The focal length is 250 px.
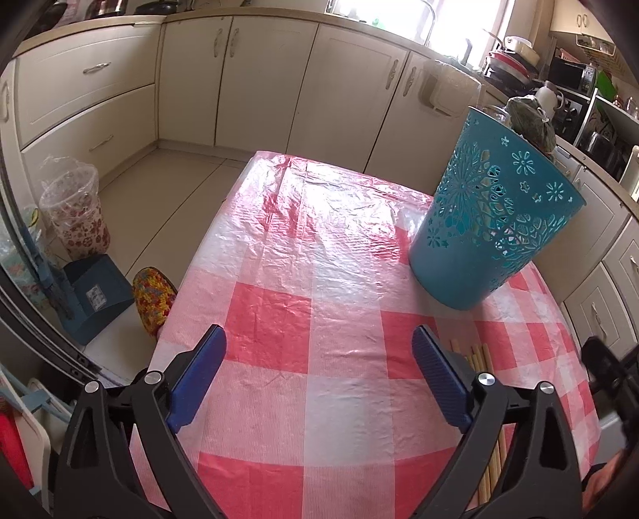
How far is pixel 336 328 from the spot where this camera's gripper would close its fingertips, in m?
0.04

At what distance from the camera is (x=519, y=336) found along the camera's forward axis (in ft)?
0.67

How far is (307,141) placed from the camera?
1010 mm

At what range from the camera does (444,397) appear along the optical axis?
0.239ft

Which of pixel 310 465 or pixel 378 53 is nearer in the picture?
pixel 310 465

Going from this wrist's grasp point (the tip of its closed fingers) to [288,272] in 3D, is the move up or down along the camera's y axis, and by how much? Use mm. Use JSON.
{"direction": "up", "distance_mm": 25}

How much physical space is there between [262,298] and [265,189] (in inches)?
5.03

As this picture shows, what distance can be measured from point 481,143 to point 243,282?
19.5 cm

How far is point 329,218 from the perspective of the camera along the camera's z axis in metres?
0.24

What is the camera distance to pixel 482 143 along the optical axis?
0.422 feet

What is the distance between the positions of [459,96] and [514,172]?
34.05 inches

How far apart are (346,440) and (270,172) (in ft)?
0.87

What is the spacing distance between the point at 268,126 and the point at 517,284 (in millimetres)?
1073

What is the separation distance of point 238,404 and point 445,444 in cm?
13.9

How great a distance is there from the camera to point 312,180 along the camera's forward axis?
0.932 feet

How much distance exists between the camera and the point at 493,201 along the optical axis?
0.442ft

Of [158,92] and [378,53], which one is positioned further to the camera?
[158,92]

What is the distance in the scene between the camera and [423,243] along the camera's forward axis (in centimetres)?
21.2

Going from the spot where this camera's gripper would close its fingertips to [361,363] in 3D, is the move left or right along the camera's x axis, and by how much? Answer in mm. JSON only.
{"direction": "right", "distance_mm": 29}

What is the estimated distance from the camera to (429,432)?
0.398 ft

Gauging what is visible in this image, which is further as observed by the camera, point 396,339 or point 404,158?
point 404,158

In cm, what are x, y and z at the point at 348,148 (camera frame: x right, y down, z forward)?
(13.8, -49.2, 101.0)

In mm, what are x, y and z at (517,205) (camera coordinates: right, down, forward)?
(134, -36, 122)

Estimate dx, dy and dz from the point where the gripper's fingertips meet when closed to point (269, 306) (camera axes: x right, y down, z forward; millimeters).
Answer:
(-32, -3, 30)

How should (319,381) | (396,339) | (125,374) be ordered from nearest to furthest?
(319,381) < (396,339) < (125,374)

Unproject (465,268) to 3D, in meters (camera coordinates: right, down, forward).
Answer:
(0.121, 0.008, 0.176)

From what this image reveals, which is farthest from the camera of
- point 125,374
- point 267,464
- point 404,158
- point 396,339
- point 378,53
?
point 404,158
